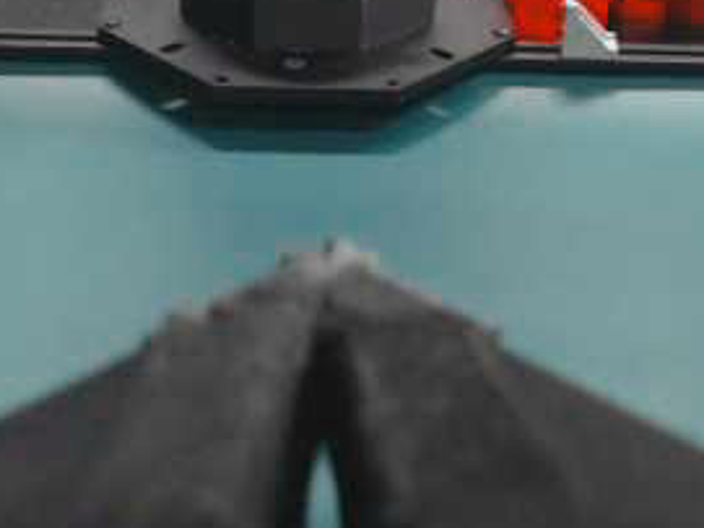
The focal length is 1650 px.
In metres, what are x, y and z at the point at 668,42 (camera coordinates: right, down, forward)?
(0.154, -0.108, 0.811)

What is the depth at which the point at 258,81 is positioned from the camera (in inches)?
27.68

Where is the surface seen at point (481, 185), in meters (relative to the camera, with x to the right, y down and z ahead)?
(0.053, -0.032, 0.679)

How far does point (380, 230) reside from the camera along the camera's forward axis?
0.64 m

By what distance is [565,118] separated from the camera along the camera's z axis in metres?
0.73

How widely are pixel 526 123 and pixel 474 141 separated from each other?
3.2cm

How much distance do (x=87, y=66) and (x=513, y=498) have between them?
68.1cm

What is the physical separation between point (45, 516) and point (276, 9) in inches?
25.60

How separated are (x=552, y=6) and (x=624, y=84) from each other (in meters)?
0.05

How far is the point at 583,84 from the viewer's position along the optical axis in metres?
0.76

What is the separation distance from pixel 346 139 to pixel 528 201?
8.4 cm

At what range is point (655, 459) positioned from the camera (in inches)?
3.11

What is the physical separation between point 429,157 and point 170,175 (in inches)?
4.38

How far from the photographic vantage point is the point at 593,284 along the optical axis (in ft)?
2.05

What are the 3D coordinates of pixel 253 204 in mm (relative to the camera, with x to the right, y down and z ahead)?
(-39, -24, 652)

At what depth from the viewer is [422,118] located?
2.376 ft

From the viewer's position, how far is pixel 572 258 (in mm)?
640

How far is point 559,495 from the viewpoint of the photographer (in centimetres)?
7.4
